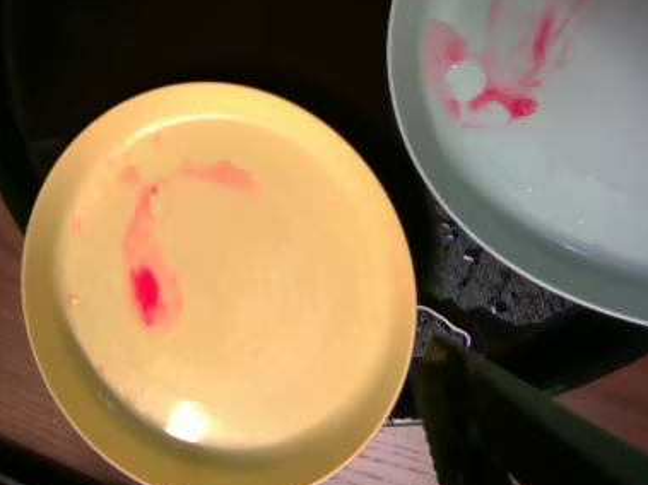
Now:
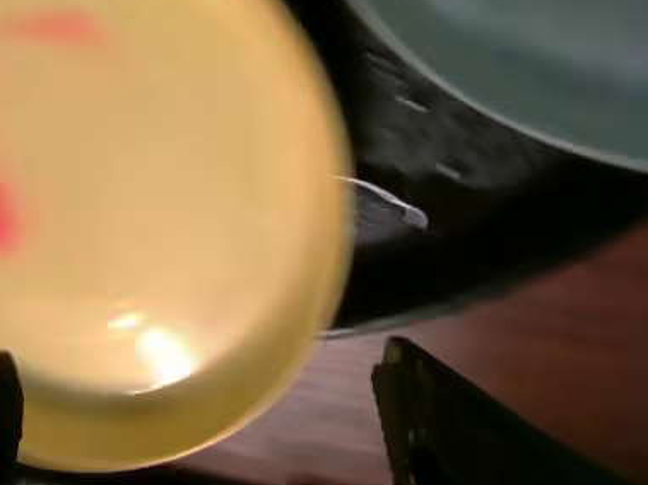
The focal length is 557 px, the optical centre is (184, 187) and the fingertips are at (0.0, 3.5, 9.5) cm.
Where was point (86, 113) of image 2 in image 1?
[232, 234]
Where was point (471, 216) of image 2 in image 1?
[506, 342]
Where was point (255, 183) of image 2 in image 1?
[349, 300]
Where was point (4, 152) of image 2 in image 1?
[168, 253]
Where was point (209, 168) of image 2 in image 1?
[317, 285]
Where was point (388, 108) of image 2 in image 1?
[448, 258]
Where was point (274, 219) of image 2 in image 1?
[363, 328]
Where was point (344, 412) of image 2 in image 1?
out of view
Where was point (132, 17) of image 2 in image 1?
[275, 176]
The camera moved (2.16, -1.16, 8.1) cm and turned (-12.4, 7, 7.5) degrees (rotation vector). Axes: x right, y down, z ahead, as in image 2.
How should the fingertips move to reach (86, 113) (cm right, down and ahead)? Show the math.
In image 1: (232, 234)
Lens distortion: small
Corrected for the turn = (232, 234) rotated by (12.4, -7, -7.5) degrees = (162, 111)
Parallax in x = 162 − 86 = 76 px
Pixels from centre = 162 − 184 = -22 px
Depth = (focal length × move right − pixels from centre × move ahead) / parallax = (557 × 2.16 − (-22) × 8.1) / 76 = (1203.12 − (-178.2)) / 76 = 1381.32 / 76 = 18.2 cm
Right of the camera = (x − centre x) × depth / focal length = (86 − 184) × 18.2 / 557 = -3.2 cm
Down from the camera = (y − centre y) × depth / focal length = (113 − 187) × 18.2 / 557 = -2.4 cm
Offset = (right, down, depth) − fingertips = (-3.2, -2.4, 18.2) − (0.0, 3.5, 9.5) = (-3.2, -5.9, 8.7) cm
Is that point where the fingertips would close? no
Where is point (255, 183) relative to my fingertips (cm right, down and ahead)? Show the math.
In image 1: (349, 300)
Lens distortion: small
Corrected for the turn = (349, 300) rotated by (12.4, -7, -7.5) degrees = (280, 160)
Parallax in x = 280 − 255 = 25 px
Pixels from centre = 280 − 184 = 96 px
Depth = (focal length × move right − pixels from centre × move ahead) / parallax = (557 × 2.16 − 96 × 8.1) / 25 = (1203.12 − 777.6) / 25 = 425.52 / 25 = 17.0 cm
Right of the camera = (x − centre x) × depth / focal length = (255 − 184) × 17.0 / 557 = 2.2 cm
Down from the camera = (y − centre y) × depth / focal length = (183 − 187) × 17.0 / 557 = -0.1 cm
Offset = (right, down, depth) − fingertips = (2.2, -0.1, 17.0) − (0.0, 3.5, 9.5) = (2.2, -3.6, 7.5) cm
Is that point where the fingertips would close? no
